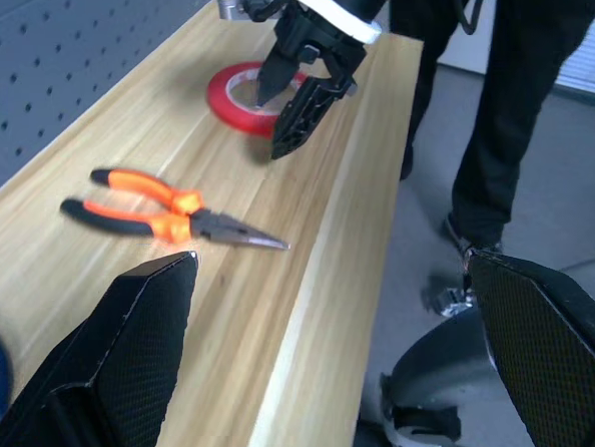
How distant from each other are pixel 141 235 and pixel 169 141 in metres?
0.105

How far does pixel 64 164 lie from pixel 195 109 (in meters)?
0.124

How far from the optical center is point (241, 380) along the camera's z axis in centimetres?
22.5

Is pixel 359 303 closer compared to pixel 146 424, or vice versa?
pixel 146 424

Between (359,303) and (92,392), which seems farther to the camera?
(359,303)

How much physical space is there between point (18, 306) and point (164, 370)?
210 mm

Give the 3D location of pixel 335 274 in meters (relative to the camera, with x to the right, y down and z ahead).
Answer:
(0.026, 0.036, 0.279)

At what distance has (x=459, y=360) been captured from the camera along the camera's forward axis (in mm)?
385

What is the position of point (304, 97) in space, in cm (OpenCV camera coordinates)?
(0.5, -9.4, 29.7)

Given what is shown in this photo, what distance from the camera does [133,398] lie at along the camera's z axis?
0.217 feet

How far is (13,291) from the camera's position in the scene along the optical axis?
239mm

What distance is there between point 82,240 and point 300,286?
0.151 m

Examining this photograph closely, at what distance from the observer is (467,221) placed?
3.424 ft

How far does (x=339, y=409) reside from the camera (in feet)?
0.730

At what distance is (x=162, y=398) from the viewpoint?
0.254 ft

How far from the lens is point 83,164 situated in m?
0.311

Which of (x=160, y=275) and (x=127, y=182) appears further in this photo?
(x=127, y=182)

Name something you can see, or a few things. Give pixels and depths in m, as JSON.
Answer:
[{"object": "orange-red tape", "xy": [238, 97], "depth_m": 0.388}]
